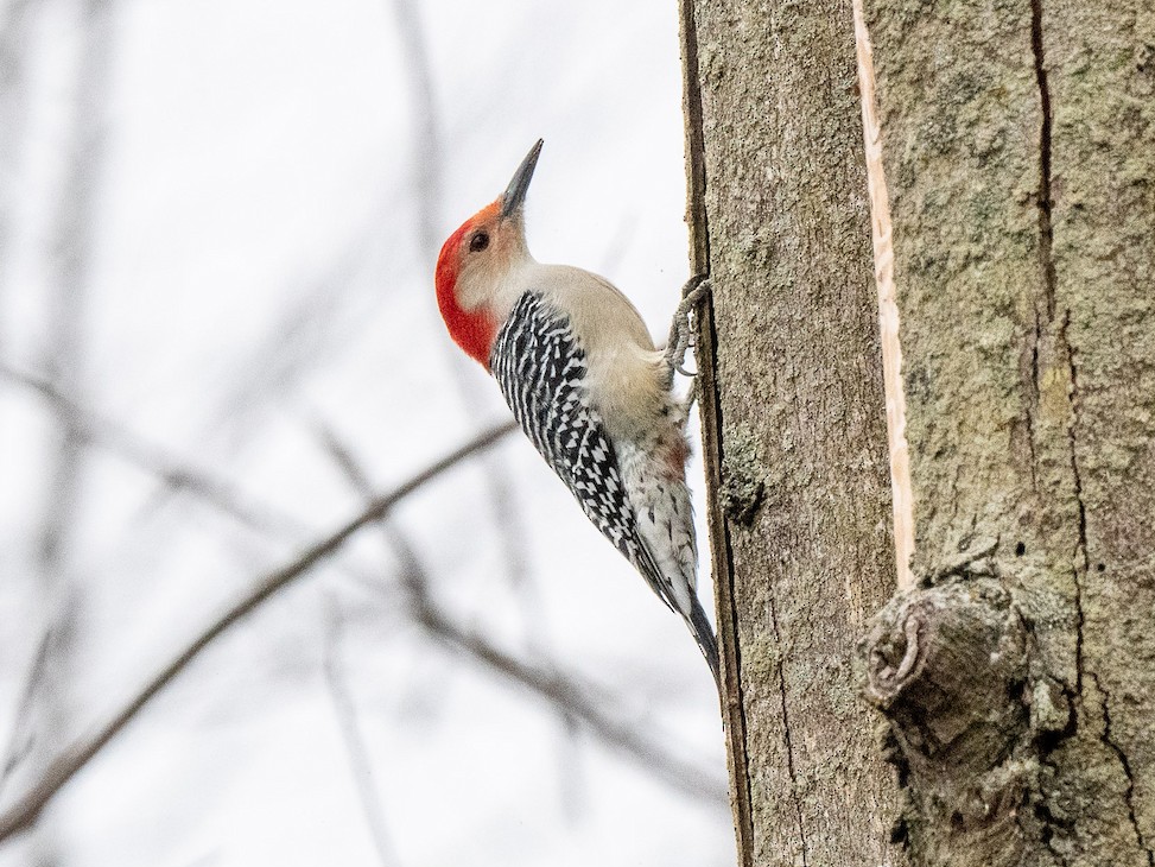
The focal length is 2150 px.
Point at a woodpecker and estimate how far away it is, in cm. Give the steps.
Position in the image: (582, 388)
Endpoints: (478, 214), (714, 675)
Size in pixels = √((714 − 478)² + (675 − 214)²) = 518 px
Physical size ≈ 20.0 cm
Distance = focal length × physical size / size in pixels = 2150 × 20.0 / 518 = 83.0 cm
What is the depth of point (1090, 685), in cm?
41.3
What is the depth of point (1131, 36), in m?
0.426
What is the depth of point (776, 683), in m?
0.486
